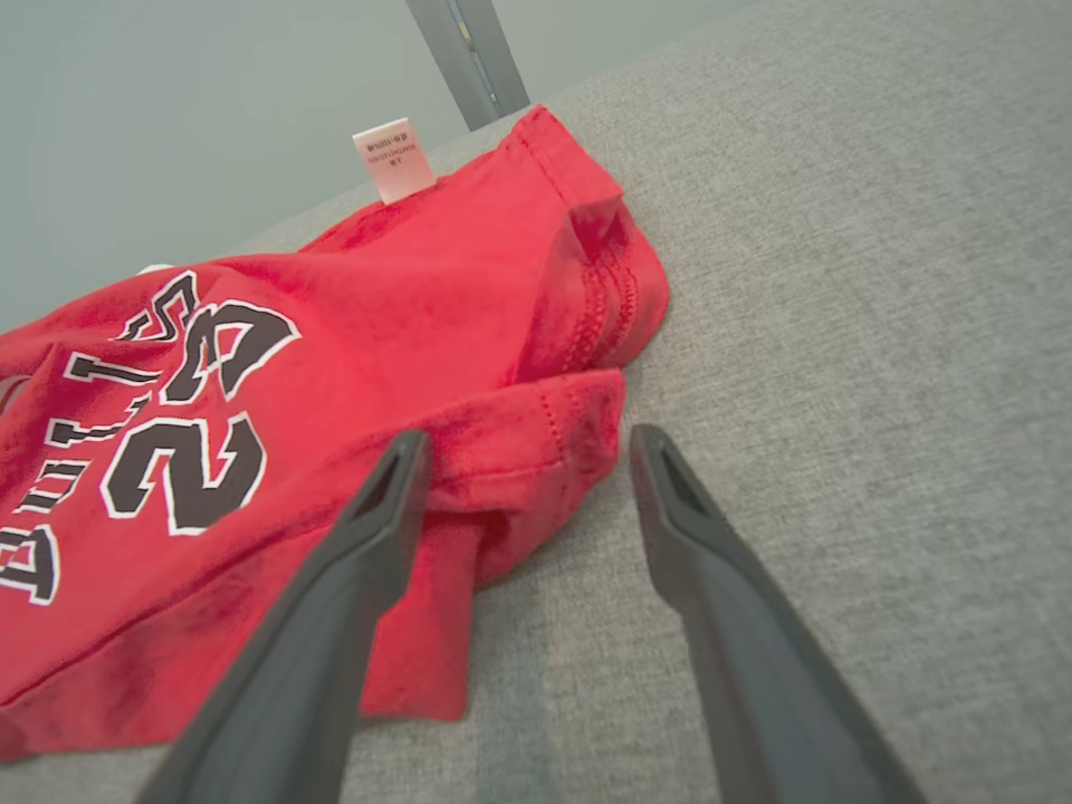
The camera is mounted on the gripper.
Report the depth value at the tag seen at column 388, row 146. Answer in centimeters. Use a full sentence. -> Measured from the camera, the tag seen at column 388, row 146 is 23.2 centimeters away.
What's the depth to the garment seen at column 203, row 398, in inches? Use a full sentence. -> Along the camera's viewing axis, the garment seen at column 203, row 398 is 8.2 inches out.
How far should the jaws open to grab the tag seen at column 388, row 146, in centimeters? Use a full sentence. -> The physical width of the tag seen at column 388, row 146 comes out to 2.5 centimeters.
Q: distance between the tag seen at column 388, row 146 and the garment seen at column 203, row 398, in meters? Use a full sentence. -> From the tag seen at column 388, row 146 to the garment seen at column 203, row 398 it is 0.127 meters.
